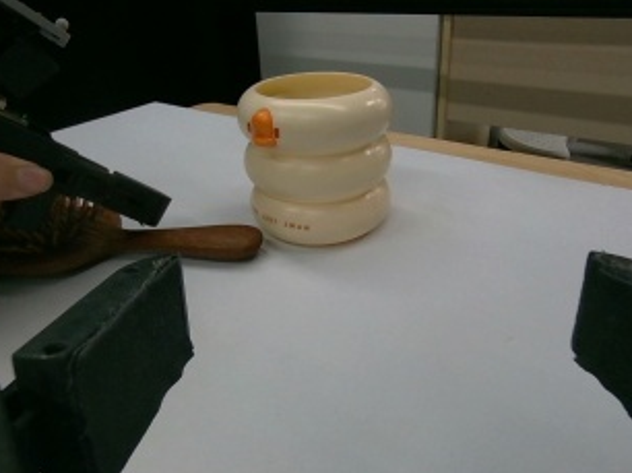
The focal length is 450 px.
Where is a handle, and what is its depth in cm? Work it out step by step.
Position in the image: (215, 242)
Endpoints: (120, 242), (261, 242)
Apparent span = 261 - 120 = 141 px
Physical span ~ 9.7 cm
Depth = focal length * physical span / apparent span = 450 * 9.7 / 141 = 31.0 cm
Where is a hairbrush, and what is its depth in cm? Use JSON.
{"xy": [79, 236], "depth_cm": 29.4}
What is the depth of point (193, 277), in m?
0.29
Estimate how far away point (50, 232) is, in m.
0.28
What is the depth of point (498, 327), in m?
0.24
